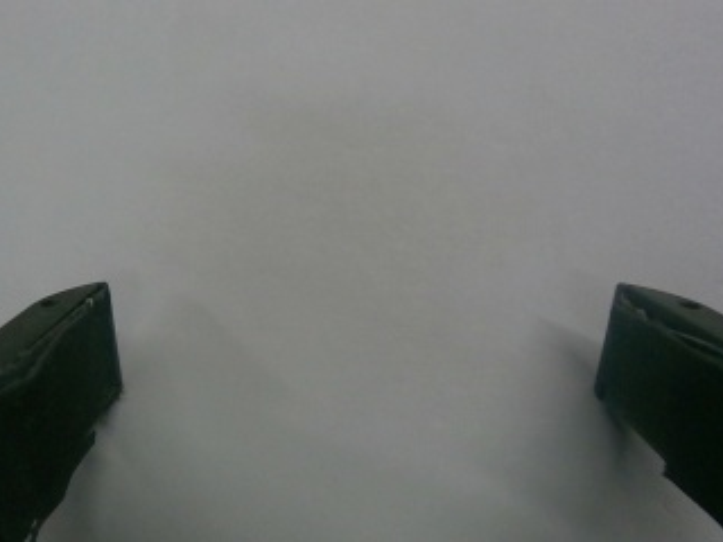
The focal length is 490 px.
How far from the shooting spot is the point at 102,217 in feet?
0.391

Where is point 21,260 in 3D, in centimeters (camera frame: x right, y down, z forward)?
(-8.4, -0.2, 11.3)

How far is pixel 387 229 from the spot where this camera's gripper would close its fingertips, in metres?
0.022

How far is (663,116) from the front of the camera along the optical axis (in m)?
0.140

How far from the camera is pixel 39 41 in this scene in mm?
138

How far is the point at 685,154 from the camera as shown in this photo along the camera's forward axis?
0.442ft

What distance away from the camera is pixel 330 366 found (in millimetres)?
111

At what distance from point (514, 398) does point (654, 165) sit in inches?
2.82

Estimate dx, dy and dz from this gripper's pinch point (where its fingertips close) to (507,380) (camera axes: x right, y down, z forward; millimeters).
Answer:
(35, 18, 1)

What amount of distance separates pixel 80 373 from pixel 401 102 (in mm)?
104

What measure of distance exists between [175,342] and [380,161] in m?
0.069

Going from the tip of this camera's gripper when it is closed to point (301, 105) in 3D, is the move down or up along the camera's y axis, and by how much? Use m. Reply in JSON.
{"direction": "up", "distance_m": 0.052}

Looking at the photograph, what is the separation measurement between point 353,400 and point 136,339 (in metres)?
0.051

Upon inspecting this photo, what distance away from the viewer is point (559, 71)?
5.72 inches

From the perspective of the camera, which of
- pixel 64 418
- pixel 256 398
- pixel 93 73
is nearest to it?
pixel 64 418

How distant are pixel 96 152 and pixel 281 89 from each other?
0.053 m

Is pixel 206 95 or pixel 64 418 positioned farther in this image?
pixel 206 95

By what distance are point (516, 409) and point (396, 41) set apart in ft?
0.352

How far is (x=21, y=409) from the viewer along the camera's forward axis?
5.9 cm

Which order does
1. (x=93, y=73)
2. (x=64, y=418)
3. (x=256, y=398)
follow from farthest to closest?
1. (x=93, y=73)
2. (x=256, y=398)
3. (x=64, y=418)

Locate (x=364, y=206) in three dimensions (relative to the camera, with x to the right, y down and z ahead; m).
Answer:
(0.001, -0.016, 0.126)

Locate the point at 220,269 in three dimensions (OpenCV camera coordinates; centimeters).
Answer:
(-3.4, 0.0, 11.7)

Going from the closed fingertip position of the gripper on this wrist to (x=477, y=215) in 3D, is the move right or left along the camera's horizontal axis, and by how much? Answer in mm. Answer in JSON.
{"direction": "right", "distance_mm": 31}

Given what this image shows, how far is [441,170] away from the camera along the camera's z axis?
0.430 ft

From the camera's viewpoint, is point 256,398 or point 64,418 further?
point 256,398

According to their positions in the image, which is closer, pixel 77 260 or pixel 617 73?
pixel 77 260

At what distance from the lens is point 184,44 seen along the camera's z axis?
0.141 metres
